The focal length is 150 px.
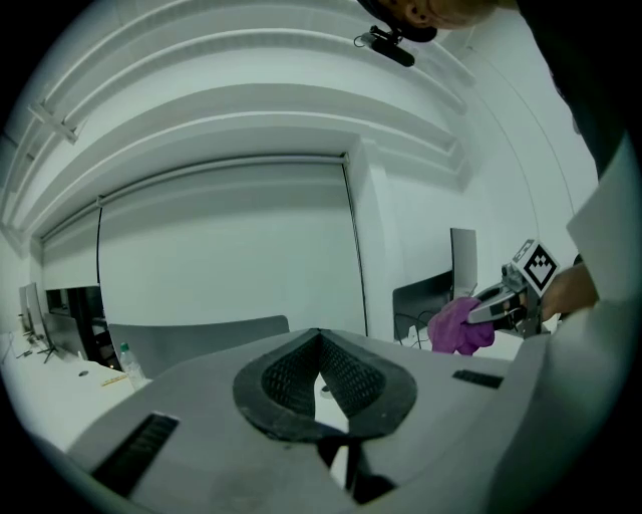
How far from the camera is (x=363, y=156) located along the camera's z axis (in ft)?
2.270

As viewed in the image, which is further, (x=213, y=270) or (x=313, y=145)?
(x=313, y=145)

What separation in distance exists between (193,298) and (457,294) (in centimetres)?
118.3

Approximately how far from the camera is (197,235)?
0.639 metres

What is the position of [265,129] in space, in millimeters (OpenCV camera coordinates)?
(-251, -591, 560)

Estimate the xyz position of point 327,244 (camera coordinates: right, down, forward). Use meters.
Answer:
(0.044, -0.059, 0.801)

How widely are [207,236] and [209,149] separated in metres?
0.456

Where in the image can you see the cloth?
[458,326]

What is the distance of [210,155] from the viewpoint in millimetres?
618

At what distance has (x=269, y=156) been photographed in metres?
0.725

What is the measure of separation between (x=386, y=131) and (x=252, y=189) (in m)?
0.894

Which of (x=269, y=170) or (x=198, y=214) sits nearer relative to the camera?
(x=198, y=214)

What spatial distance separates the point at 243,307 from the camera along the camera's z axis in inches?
26.51

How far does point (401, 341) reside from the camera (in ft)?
1.870

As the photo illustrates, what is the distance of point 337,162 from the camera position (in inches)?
32.87

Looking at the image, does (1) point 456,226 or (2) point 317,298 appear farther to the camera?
(1) point 456,226

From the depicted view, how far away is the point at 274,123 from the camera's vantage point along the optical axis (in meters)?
0.557

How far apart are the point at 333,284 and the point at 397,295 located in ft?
1.091
